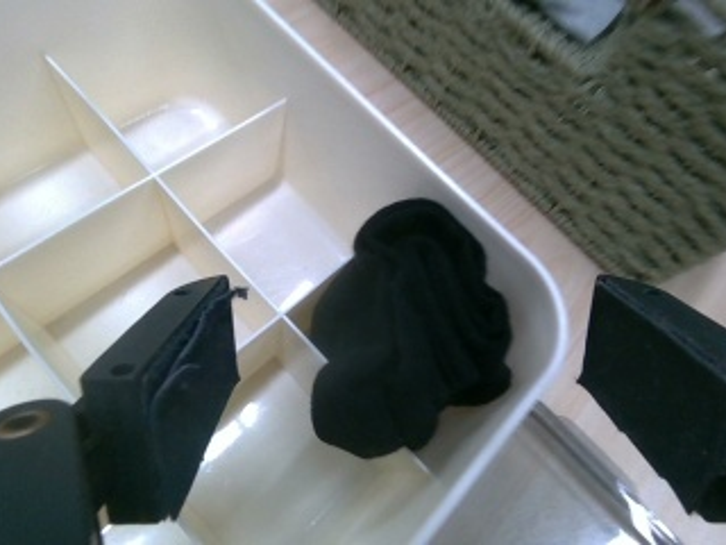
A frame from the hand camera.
In reality, the black cloth near (411, 332) is 6.1 cm wide.
The distance between the lens and the black cloth near (411, 332) is 13.3 cm.
The cream divider tray near (114, 130) and the black cloth near (411, 332) sit about 12.2 cm from each other.
